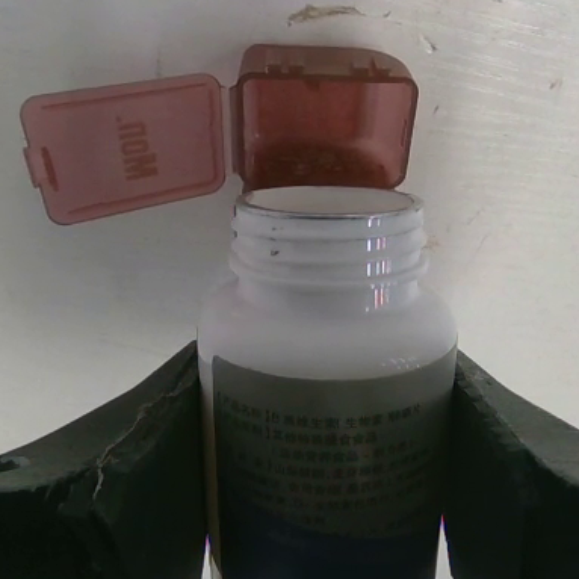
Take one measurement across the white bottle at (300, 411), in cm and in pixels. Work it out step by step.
Actual span: about 4.4 cm
Edge pixels: (204, 411), (446, 411)
Apparent span = 446 - 204 = 242 px
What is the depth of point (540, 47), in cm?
14.1
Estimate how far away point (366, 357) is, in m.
0.096
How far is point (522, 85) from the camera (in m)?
0.147
